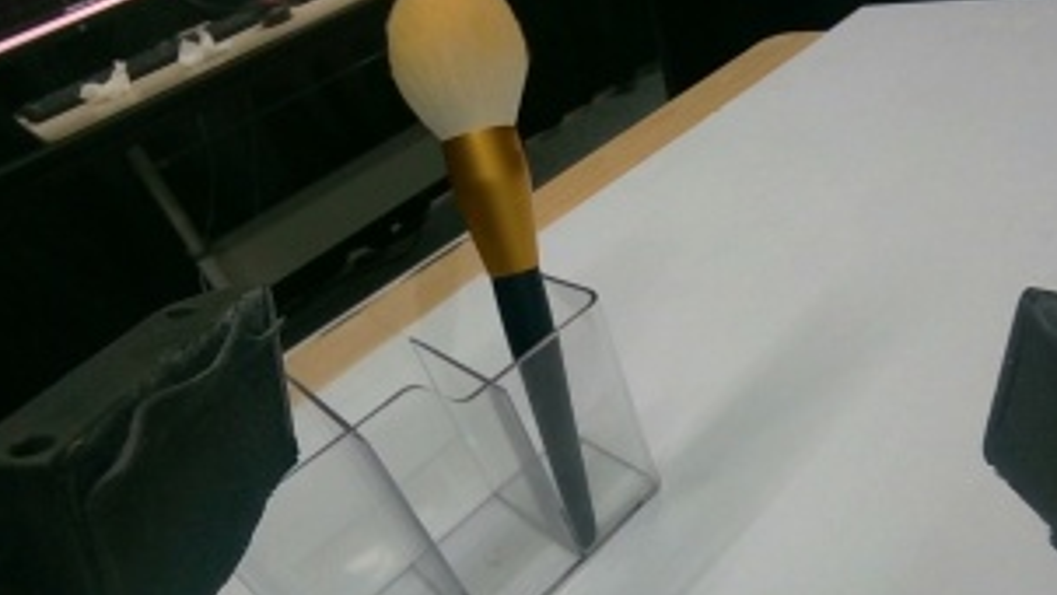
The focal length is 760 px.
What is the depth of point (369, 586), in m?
0.211
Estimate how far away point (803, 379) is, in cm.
30.7
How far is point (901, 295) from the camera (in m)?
0.329
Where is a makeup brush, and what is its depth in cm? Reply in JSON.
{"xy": [456, 50], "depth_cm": 22.1}
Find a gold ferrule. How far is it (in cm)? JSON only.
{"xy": [488, 176], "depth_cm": 23.5}
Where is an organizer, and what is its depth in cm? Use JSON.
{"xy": [411, 551], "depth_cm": 21.6}
